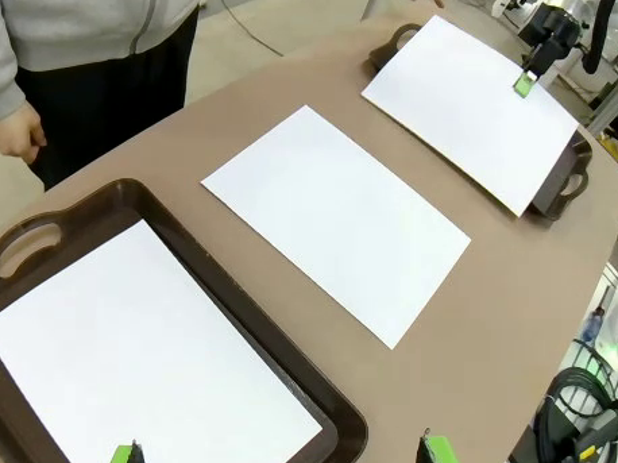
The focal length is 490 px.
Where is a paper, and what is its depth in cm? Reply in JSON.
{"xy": [328, 205], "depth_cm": 58.9}
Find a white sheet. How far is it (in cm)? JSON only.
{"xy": [445, 87], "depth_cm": 67.6}
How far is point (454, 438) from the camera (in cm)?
50.6
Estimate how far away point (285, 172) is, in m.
0.596
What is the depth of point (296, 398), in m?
0.483
